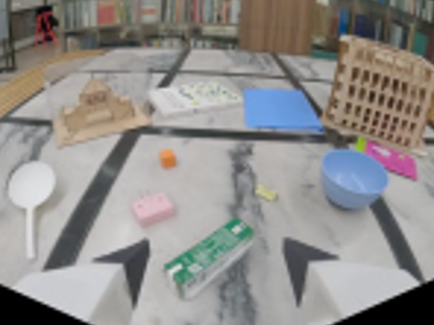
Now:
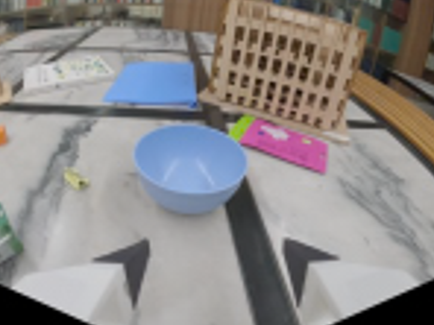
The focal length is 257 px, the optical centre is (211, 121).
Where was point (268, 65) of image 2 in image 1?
[375, 99]
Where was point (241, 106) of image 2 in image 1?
[354, 130]
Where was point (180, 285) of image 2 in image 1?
[361, 254]
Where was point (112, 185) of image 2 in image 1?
[295, 196]
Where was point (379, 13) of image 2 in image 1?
[431, 27]
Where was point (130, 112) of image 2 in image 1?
[272, 136]
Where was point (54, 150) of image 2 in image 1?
[231, 171]
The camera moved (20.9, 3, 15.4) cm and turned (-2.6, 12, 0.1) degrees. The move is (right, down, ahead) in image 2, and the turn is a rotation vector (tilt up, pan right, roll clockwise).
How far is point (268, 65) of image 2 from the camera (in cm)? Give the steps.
Match in image 1: (375, 99)
Lens distortion: too large to triangulate
Depth by eye ~ 57.7 cm
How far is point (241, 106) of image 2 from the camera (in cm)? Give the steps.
Match in image 1: (354, 130)
Lens distortion: too large to triangulate
Depth by eye ~ 62.6 cm
